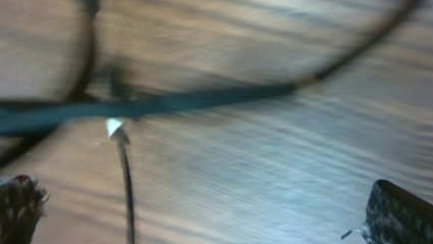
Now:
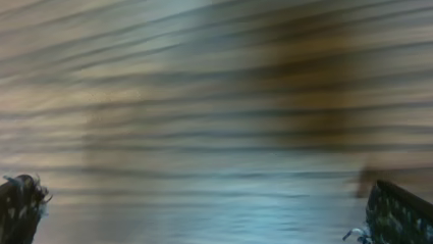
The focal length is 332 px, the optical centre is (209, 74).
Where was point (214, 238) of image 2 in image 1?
[393, 104]
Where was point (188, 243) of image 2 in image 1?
[366, 102]
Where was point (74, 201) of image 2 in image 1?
[274, 39]
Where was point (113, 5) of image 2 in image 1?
out of view
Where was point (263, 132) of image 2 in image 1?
out of view
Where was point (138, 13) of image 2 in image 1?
out of view
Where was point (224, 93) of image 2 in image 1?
out of view
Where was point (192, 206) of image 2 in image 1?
[385, 70]
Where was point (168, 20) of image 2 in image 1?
out of view
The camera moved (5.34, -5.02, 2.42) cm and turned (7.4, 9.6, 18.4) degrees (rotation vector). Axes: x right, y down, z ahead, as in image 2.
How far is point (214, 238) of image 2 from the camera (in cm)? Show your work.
Match in image 1: (393, 104)
Lens distortion: small
With the camera's turn undone = (393, 104) rotated by (-7.4, -9.6, -18.4) degrees = (334, 96)
Disparity in y = 96 − 238 = -142 px
Pixels from centre = 96 − 74 = 22 px
Depth = (focal length × move down − pixels from centre × move ahead) / disparity = (332 × (-5.02) − 22 × 2.42) / (-142) = (-1666.64 − 53.24) / (-142) = -1719.88 / (-142) = 12.1 cm
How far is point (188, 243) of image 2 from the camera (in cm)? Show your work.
Match in image 1: (366, 102)
Lens distortion: small
With the camera's turn undone = (366, 102) rotated by (-7.4, -9.6, -18.4) degrees = (312, 102)
Disparity in y = 102 − 243 = -141 px
Pixels from centre = 102 − 74 = 28 px
Depth = (focal length × move down − pixels from centre × move ahead) / disparity = (332 × (-5.02) − 28 × 2.42) / (-141) = (-1666.64 − 67.76) / (-141) = -1734.4 / (-141) = 12.3 cm
